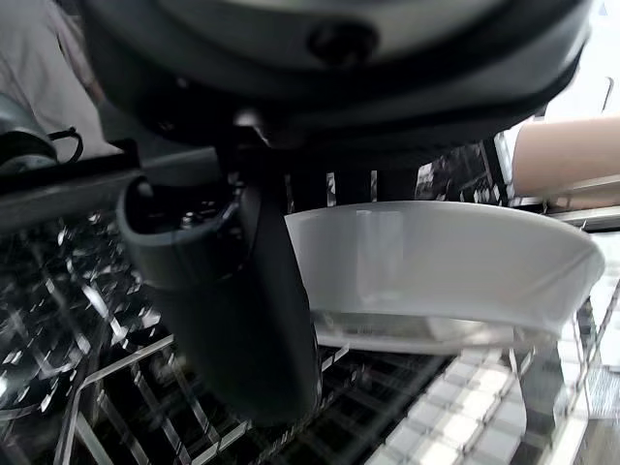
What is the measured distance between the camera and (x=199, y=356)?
6.9 cm

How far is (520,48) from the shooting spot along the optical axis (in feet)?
0.15

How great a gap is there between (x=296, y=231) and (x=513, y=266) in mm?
72

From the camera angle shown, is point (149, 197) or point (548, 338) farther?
point (548, 338)

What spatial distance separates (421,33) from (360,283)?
0.238ft

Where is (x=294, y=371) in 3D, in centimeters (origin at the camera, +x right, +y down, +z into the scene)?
(-0.4, 3.3, 7.5)

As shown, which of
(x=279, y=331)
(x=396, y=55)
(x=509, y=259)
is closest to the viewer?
(x=396, y=55)

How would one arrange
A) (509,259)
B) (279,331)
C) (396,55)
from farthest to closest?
(509,259) → (279,331) → (396,55)

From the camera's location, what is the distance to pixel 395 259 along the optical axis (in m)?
0.10

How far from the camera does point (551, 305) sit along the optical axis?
9.8 centimetres

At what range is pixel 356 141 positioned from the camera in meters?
0.06

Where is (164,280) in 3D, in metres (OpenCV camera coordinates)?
(-0.028, 0.007, 0.056)

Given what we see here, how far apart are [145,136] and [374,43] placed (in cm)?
4.3

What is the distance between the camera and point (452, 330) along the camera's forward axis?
0.14 m

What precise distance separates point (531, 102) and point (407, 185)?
0.06 m

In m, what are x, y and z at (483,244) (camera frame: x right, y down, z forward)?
(0.056, 0.001, 0.094)

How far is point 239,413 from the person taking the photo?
0.262 feet

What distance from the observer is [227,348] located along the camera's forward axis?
0.07 m

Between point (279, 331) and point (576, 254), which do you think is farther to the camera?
point (576, 254)

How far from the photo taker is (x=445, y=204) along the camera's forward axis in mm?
96

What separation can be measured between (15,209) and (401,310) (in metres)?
0.17

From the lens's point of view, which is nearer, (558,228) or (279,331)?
(279,331)

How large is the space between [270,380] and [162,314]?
32mm
